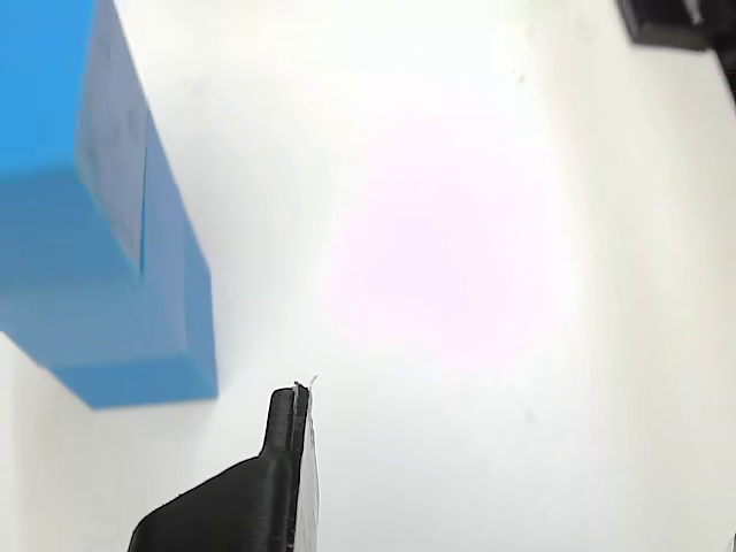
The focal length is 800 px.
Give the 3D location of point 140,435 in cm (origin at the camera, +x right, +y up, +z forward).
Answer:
(-8.8, -5.5, 26.3)

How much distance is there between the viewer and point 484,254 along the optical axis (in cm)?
29.4

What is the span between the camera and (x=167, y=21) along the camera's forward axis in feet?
1.109

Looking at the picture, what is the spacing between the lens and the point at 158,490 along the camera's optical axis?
0.255 meters

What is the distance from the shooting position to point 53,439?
0.261 m

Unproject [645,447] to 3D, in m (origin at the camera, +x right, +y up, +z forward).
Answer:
(0.091, -0.060, 0.264)

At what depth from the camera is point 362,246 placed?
0.964ft

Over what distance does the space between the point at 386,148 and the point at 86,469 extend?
0.170 meters

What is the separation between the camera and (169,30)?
0.335m

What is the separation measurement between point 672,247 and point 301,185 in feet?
0.485

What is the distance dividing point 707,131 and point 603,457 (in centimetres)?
15.6

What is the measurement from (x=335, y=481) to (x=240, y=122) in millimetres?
149

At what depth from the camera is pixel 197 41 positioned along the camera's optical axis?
13.09 inches

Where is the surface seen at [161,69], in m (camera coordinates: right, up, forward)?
(-0.100, 0.093, 0.326)

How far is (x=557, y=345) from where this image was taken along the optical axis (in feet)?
0.918

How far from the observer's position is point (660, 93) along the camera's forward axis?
0.328 meters

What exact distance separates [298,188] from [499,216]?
78 millimetres
